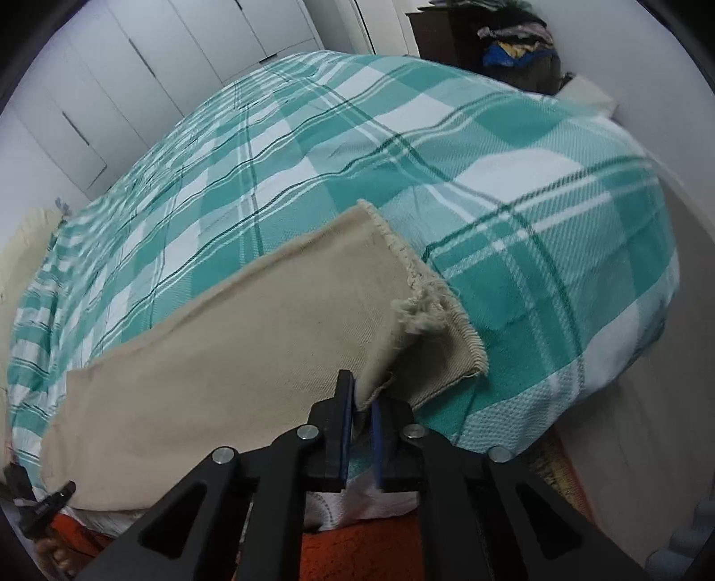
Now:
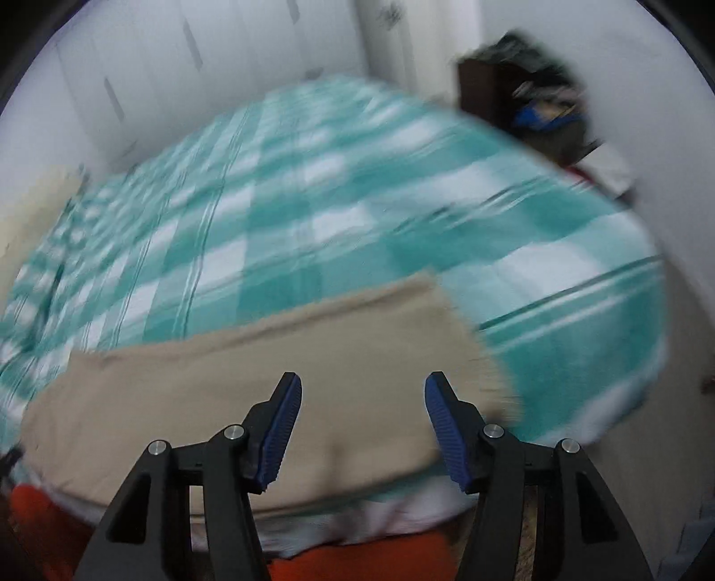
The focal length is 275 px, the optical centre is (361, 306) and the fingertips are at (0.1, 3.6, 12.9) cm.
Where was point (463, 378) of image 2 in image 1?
[402, 309]
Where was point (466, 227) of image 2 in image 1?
[415, 153]
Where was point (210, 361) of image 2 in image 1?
[168, 344]
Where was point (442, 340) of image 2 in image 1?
[379, 270]
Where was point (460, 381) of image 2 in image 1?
[398, 314]
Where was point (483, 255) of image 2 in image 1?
[434, 176]
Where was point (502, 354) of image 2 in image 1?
[455, 276]
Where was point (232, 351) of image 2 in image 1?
[185, 329]
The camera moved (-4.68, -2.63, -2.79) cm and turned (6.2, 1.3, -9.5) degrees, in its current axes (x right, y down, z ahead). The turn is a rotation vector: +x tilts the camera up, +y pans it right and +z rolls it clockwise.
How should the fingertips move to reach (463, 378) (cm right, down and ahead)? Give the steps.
In image 1: (402, 309)
Lens distortion: too large to triangulate
Estimated depth ≈ 16.7 cm
Right of the camera ≈ 6.7 cm
Down from the camera ≈ 4.7 cm
Offset = (right, down, depth) - fingertips = (6.7, 4.7, 16.7) - (0.1, 3.6, 12.9) = (6.6, 1.1, 3.8) cm
If I closed now, would that point be between the fingertips? no
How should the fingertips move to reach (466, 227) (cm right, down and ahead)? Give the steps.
In image 1: (415, 153)
Lens distortion: significant, but it mostly cancels in the depth
Without the rotation = (415, 153) rotated by (-6.2, -1.3, 9.5) degrees = (427, 200)
Disparity in x = 427 - 466 = -39 px
Pixels from centre = 427 - 361 = 66 px
Depth = (focal length × move right - pixels from centre × move ahead) / disparity = (275 × (-4.68) - 66 × (-2.79)) / (-39) = (-1287 - (-184.14)) / (-39) = -1102.86 / (-39) = 28.3 cm
Right of the camera ≈ 11.7 cm
Down from the camera ≈ -8.8 cm
Offset = (right, down, depth) - fingertips = (11.7, -8.8, 28.3) - (0.1, 3.6, 12.9) = (11.6, -12.4, 15.4) cm
If I closed now, would that point be between the fingertips? no
